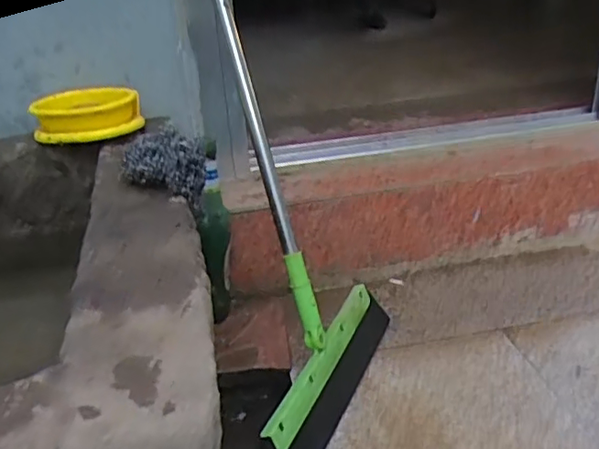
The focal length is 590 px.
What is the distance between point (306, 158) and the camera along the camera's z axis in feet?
3.14

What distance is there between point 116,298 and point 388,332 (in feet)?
1.63

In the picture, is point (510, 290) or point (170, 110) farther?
point (510, 290)

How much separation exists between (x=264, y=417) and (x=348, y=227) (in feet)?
0.98

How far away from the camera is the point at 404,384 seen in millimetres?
719

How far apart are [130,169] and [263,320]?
370 millimetres

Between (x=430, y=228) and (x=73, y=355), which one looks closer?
(x=73, y=355)

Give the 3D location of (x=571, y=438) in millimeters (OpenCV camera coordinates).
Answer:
(291, 229, 637)

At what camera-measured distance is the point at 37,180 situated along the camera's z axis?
2.245 ft

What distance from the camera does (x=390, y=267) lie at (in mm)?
938

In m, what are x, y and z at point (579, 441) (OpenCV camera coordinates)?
(0.298, 0.231, 0.632)

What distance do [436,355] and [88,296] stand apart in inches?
19.93

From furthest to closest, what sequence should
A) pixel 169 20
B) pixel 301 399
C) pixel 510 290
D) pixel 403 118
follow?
pixel 403 118 → pixel 510 290 → pixel 169 20 → pixel 301 399

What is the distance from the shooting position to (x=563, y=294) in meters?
0.87

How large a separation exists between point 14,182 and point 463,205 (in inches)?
24.72

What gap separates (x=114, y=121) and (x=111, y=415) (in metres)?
0.45

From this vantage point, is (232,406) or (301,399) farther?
(232,406)

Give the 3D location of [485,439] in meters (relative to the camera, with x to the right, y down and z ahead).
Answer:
(0.203, 0.233, 0.645)

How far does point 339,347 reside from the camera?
28.17 inches

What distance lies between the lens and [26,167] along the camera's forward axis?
26.60 inches

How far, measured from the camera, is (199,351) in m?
0.34

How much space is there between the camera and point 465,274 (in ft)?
3.04

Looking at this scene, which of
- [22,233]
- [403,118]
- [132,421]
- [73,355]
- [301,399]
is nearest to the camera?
[132,421]
